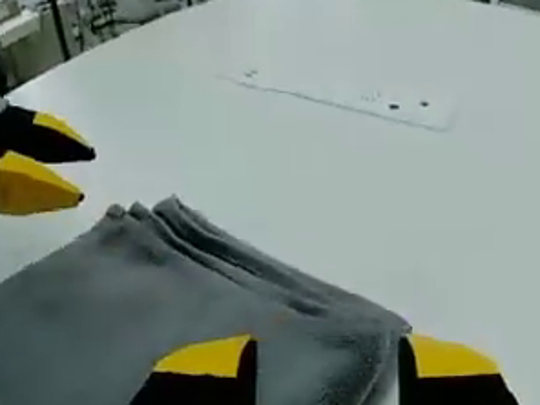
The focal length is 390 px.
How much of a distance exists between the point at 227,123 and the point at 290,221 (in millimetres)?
164

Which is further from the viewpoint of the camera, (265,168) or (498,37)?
(498,37)

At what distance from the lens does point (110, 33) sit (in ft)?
8.989

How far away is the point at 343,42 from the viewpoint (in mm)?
538

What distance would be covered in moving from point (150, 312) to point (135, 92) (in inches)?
15.37

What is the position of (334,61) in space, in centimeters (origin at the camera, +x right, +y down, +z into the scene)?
(8.4, -18.8, 48.5)

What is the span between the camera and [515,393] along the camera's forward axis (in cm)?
15.2

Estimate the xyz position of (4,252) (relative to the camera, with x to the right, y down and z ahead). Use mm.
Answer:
(-241, 50, 287)

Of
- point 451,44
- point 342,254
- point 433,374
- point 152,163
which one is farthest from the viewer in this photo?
point 451,44

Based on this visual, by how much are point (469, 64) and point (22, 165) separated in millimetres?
504

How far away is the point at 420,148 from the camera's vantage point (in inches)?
12.39

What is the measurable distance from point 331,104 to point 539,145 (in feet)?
0.712

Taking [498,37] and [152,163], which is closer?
[152,163]

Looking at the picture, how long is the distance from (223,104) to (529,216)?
1.091 feet

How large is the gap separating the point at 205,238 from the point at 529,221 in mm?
224

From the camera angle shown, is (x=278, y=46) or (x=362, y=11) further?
(x=362, y=11)

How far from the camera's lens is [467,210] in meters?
0.252

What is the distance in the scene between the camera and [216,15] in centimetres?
79.1

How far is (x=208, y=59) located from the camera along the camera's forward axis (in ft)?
1.821

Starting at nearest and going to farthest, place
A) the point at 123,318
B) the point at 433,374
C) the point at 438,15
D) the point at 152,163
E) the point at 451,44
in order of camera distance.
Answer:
the point at 433,374 < the point at 123,318 < the point at 152,163 < the point at 451,44 < the point at 438,15

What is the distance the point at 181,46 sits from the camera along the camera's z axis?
0.632 m

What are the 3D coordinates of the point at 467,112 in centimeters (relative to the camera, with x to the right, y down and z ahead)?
(20.2, -9.1, 35.2)

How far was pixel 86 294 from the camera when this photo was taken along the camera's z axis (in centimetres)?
20.5
